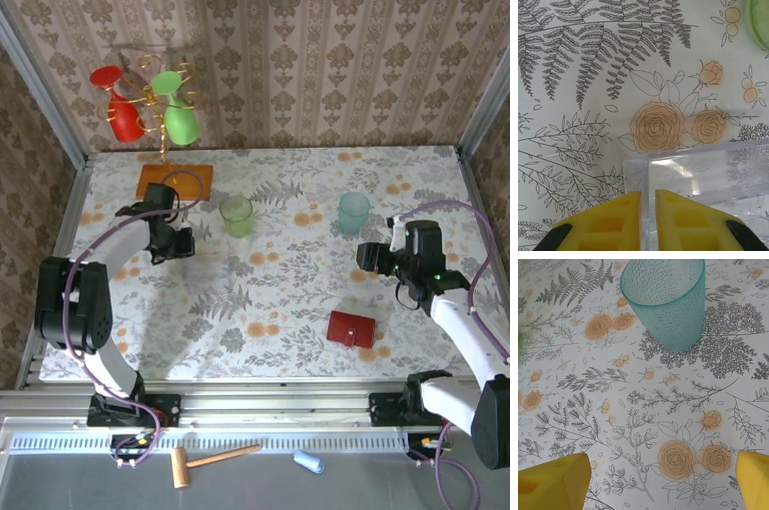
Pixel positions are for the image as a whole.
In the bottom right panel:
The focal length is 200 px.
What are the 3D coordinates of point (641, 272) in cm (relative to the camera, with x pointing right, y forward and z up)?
(-0.2, 20.5, 11.2)

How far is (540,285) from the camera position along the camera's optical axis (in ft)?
1.321

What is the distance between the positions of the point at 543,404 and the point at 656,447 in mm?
176

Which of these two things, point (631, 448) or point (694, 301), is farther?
point (631, 448)

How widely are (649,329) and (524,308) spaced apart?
30.1cm

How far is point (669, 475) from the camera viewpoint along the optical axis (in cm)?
20.8

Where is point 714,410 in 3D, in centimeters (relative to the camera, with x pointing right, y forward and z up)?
(7.7, 21.6, -2.8)

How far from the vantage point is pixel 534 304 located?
0.386 m

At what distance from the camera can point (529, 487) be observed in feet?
0.246

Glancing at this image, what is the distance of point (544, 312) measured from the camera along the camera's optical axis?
36.9 cm

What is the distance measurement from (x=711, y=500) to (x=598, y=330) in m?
0.264

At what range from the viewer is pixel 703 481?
0.641 feet

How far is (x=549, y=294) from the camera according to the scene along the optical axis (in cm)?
38.4

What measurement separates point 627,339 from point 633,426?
0.122 meters

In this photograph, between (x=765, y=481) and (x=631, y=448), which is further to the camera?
(x=631, y=448)

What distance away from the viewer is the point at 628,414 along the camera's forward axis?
0.813 ft

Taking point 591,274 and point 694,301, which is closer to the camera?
point 694,301
